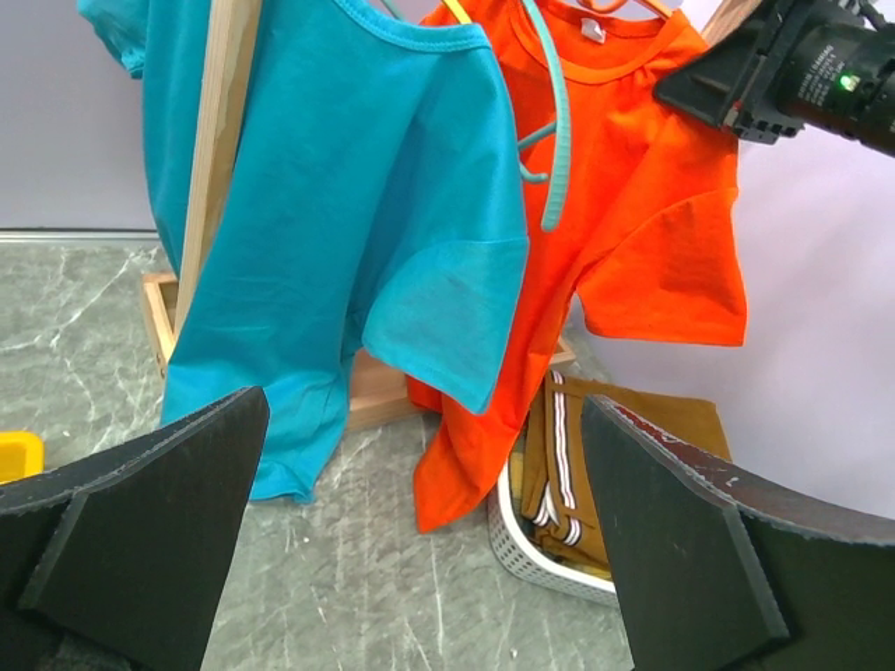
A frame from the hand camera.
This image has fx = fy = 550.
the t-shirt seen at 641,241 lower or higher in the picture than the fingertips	Higher.
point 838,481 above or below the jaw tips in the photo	Below.
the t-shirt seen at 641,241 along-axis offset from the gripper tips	26.0 cm.
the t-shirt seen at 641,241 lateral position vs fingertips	15.9 cm to the right.
